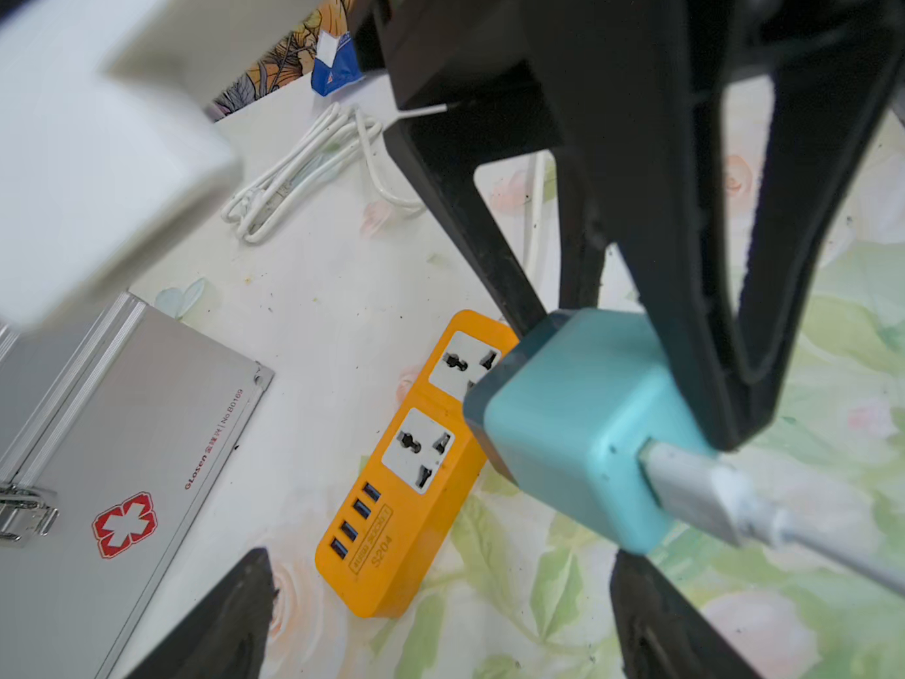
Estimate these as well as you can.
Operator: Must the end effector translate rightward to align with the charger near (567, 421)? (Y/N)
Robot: Y
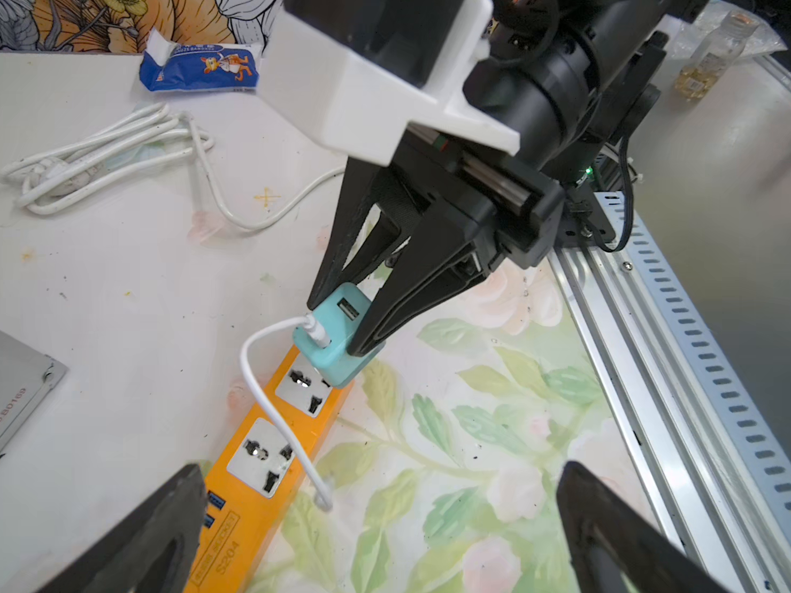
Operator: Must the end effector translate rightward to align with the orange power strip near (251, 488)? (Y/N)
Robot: N
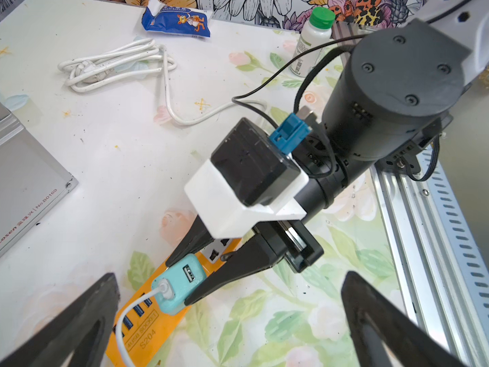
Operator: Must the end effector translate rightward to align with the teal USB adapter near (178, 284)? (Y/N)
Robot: N
